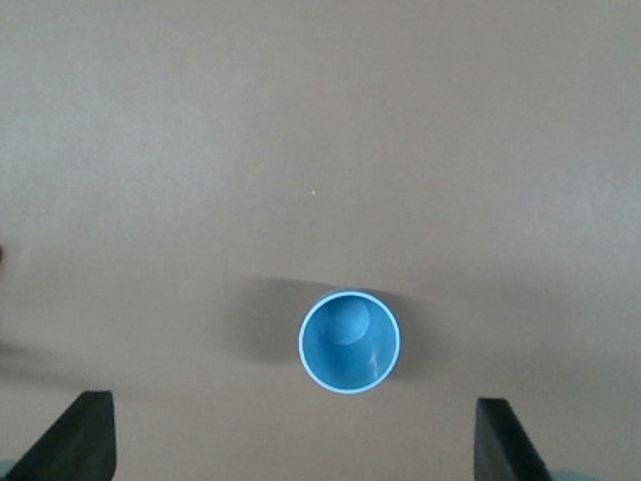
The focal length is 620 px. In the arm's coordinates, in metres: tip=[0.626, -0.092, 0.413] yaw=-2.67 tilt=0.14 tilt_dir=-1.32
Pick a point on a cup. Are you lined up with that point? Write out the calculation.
Cup: at (352, 345)
Going straight down, the gripper lands at: (311, 288)
Error right in the picture ≈ 0.037 m
Error up in the picture ≈ -0.053 m
Picture right, in the arm's axes = (cos(yaw), sin(yaw)) = (cos(-2.67), sin(-2.67)) = (-0.891, -0.454)
Picture up, in the arm's axes = (-sin(yaw), cos(yaw)) = (0.454, -0.891)
Move = error right * picture right + error up * picture up = 0.037 * (-0.891, -0.454) + (-0.053) * (0.454, -0.891) = (-0.057, 0.030) m
Goal = tip + move = (0.626, -0.092) + (-0.057, 0.030) = (0.569, -0.062) m
Distance to move = sqrt((-0.057)^2 + 0.030^2) = 0.064 m
Lined up (within 0.02 m)? 0.064 >= 0.02, so no
